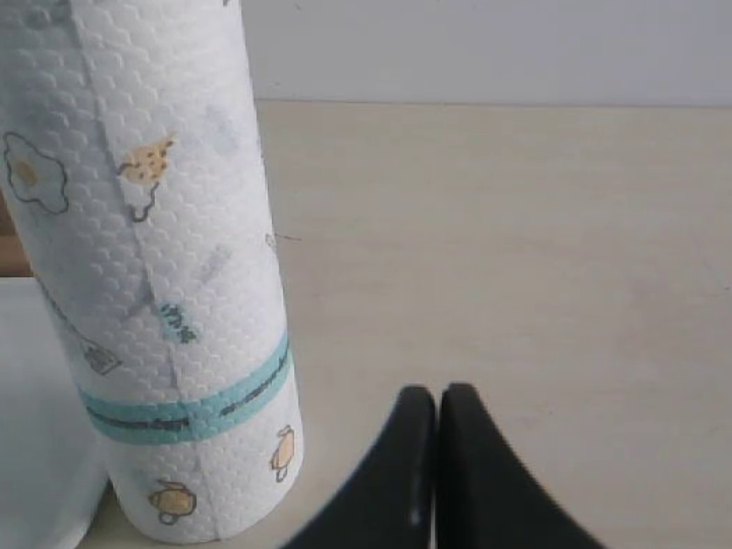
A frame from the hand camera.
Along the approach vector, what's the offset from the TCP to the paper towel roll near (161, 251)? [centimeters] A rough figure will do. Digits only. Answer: 10
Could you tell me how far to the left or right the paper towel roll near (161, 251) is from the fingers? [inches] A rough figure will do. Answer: left by 3
